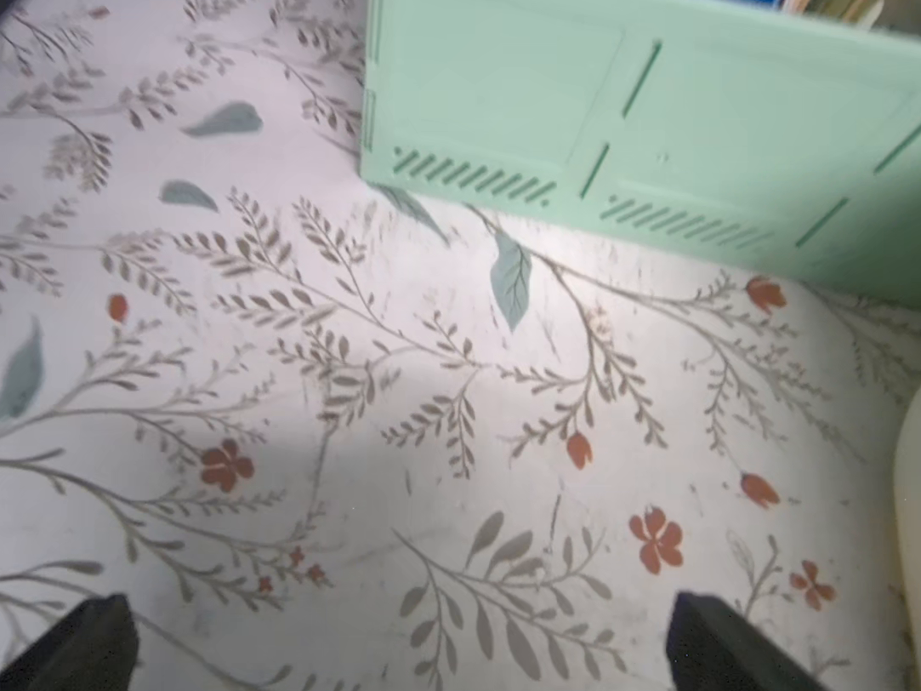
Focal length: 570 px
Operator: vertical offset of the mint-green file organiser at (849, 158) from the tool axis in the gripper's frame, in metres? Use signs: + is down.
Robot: -0.045
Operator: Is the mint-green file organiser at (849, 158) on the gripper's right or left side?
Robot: right
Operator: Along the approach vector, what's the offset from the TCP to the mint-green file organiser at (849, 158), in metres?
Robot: 0.112
